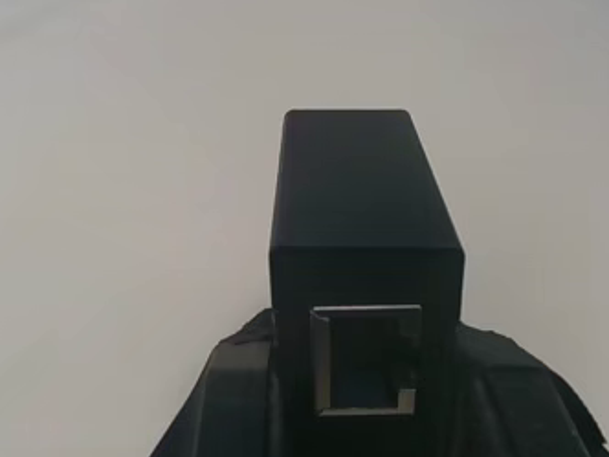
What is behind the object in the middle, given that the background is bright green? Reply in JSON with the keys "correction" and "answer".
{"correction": "the background is not bright green; it is a pale off-white or beige", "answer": "a plain pale surface"}
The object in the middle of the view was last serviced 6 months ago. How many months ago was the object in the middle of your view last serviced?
It was last serviced 6 months ago.
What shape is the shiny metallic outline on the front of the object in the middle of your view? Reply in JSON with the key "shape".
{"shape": "square"}
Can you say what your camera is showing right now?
A dark, boxy object with a shiny metallic outline on its front face sits between dark parts at the bottom of the view, against a plain pale background.
Next, the distance between the spot seen at 362,296 and point 450,454. Roughly is fine.
Approximately 2 centimetres.
